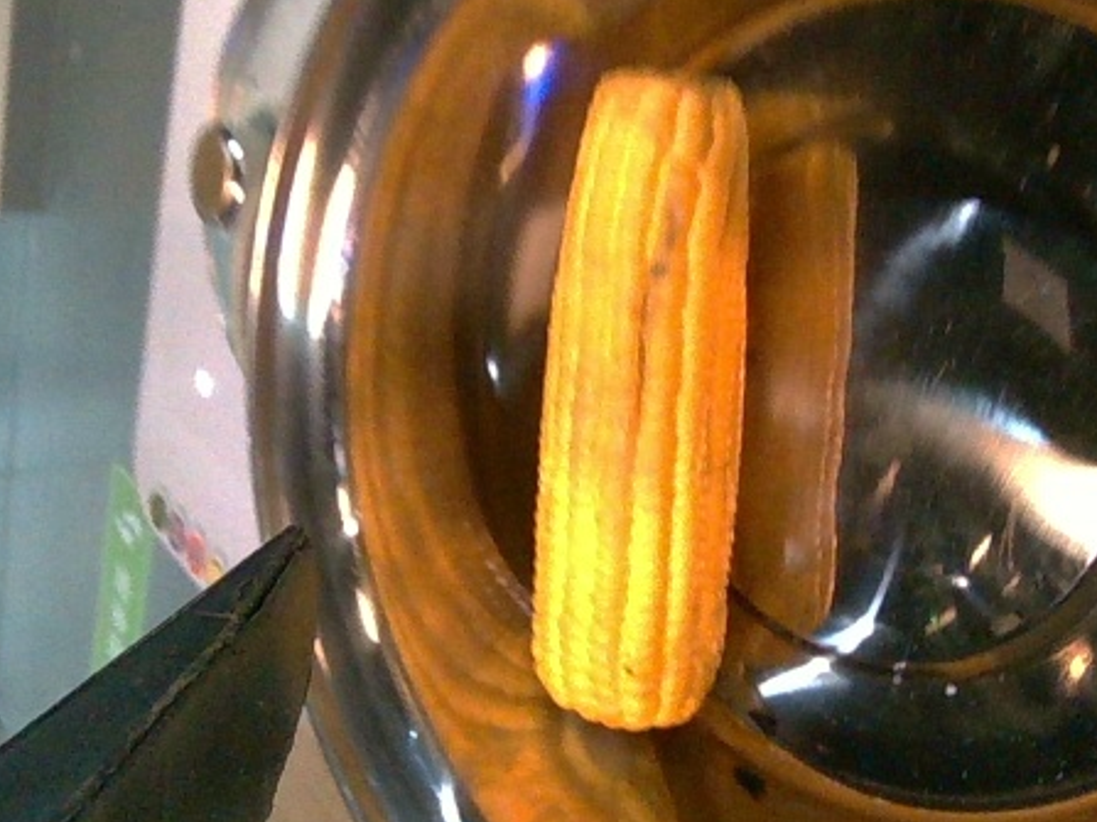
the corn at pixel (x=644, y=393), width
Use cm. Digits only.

4.6

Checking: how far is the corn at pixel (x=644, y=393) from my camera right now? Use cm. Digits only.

21.7

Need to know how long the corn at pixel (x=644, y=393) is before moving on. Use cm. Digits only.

15.2

